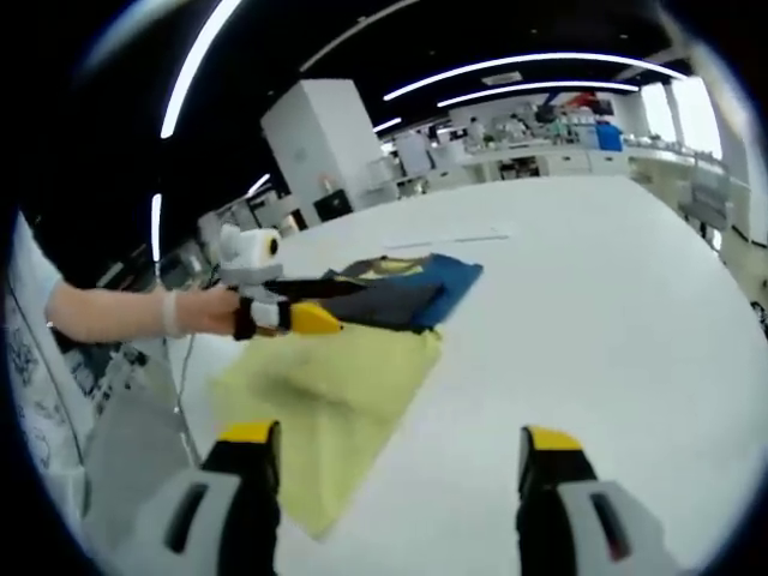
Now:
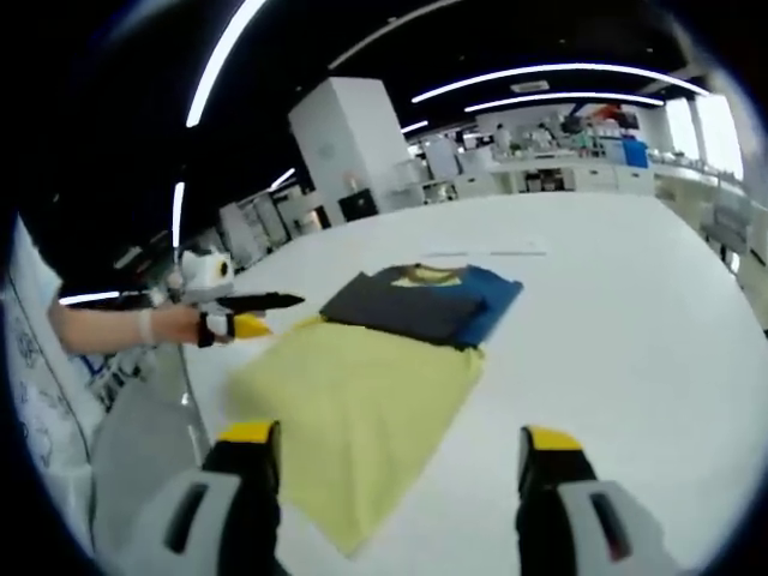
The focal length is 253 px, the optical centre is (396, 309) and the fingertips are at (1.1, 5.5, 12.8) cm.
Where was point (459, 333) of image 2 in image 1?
[417, 317]
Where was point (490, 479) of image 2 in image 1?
[453, 459]
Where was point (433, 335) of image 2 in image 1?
[393, 321]
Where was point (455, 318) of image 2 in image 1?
[414, 304]
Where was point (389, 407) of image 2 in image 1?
[351, 392]
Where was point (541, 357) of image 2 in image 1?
[499, 335]
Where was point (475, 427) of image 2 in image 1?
[434, 407]
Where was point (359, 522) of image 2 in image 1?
[326, 504]
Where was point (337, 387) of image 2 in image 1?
[305, 377]
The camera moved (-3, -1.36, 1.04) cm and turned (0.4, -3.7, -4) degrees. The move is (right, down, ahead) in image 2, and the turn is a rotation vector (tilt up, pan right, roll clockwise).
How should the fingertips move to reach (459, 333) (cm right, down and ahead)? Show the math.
Same point in image 1: (417, 317)
Lens distortion: small
Corrected for the turn = (417, 317) rotated by (-0.4, 3.7, 4) degrees = (433, 321)
Disparity in x = 433 − 459 = -26 px
Pixels from centre = 433 − 396 = 37 px
Depth = (focal length × move right − pixels from centre × move ahead) ÷ disparity = (253 × (-3) − 37 × 1.04) ÷ (-26) = (-759 − 38.48) ÷ (-26) = -797.48 ÷ (-26) = 30.7 cm
Right of the camera ≈ 7.8 cm
Down from the camera ≈ 2.9 cm
Offset = (right, down, depth) − fingertips = (7.8, 2.9, 30.7) − (1.1, 5.5, 12.8) = (6.7, -2.6, 17.9) cm
Between the fingers? no
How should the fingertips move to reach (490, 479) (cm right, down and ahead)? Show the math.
Same point in image 1: (453, 459)
Lens distortion: too large to triangulate
Depth ≈ 15.2 cm
Right of the camera ≈ 7.2 cm
Down from the camera ≈ 13.0 cm
Offset = (right, down, depth) − fingertips = (7.2, 13.0, 15.2) − (1.1, 5.5, 12.8) = (6.1, 7.5, 2.4) cm
Between the fingers? no
